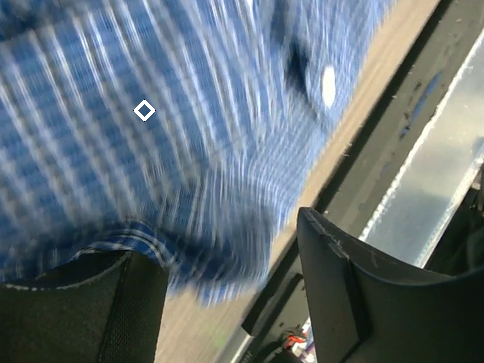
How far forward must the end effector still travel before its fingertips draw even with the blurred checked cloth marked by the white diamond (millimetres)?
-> 11 mm
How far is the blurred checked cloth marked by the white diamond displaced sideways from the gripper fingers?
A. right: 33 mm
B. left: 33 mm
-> B
